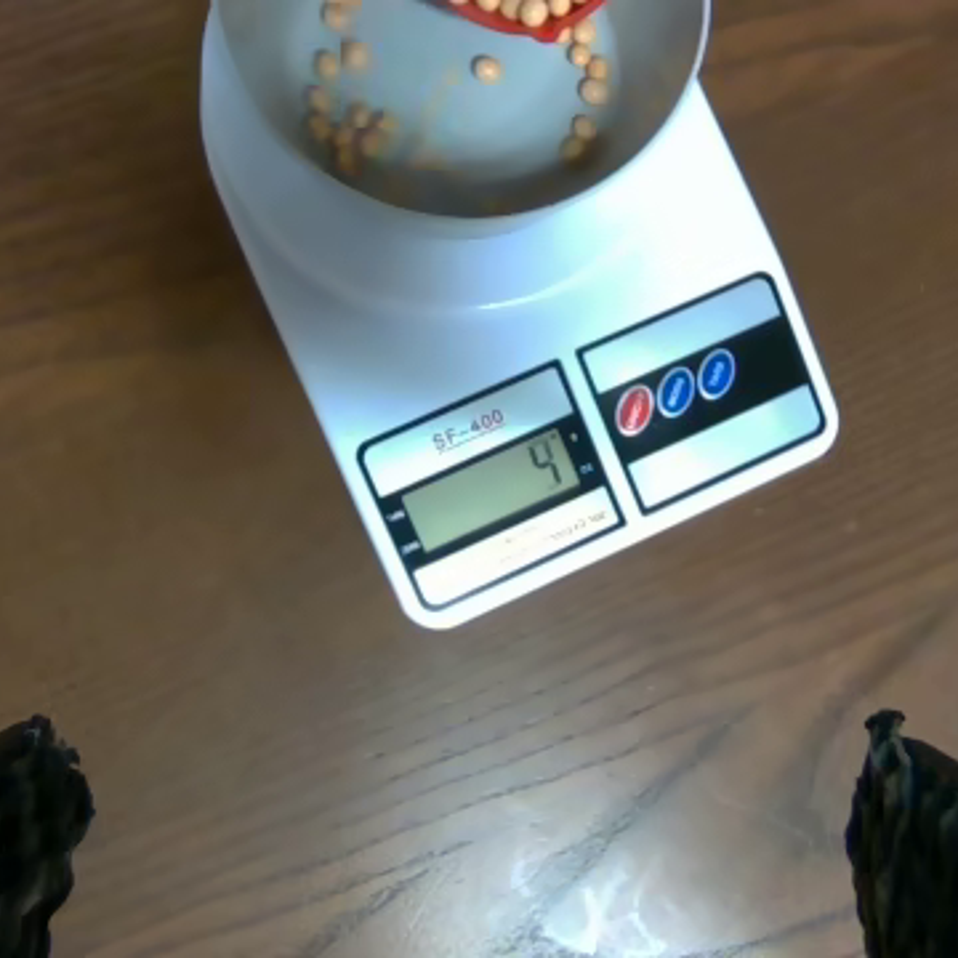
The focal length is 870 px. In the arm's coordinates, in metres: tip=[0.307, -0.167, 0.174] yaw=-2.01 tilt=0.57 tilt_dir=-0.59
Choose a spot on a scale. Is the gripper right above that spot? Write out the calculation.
Scale: pixel (560, 371)
Going straight down, the gripper lands at: (416, 644)
Offset right in the picture ≈ 0.041 m
Offset up in the picture ≈ 0.084 m
Picture right, in the arm's axes = (cos(yaw), sin(yaw)) = (cos(-2.01), sin(-2.01)) = (-0.425, -0.905)
Picture up, in the arm's axes = (-sin(yaw), cos(yaw)) = (0.905, -0.425)
Move = offset right × picture right + offset up × picture up = 0.041 × (-0.425, -0.905) + 0.084 × (0.905, -0.425) = (0.059, -0.073) m
Goal = tip + move = (0.307, -0.167) + (0.059, -0.073) = (0.366, -0.240) m
Length of the move = √(0.059² + (-0.073)²) = 0.094 m
Lined up (within 0.02 m)? 0.094 ≥ 0.02, so no
